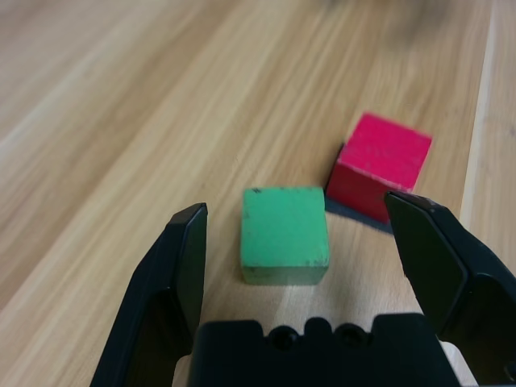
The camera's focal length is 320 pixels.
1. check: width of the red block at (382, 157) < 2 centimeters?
nope
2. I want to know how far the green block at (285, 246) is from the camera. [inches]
Roughly 5.7 inches from the viewpoint.
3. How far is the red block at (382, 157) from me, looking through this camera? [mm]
I'd say 166 millimeters.
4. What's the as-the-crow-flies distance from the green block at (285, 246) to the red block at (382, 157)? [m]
The distance is about 0.071 meters.
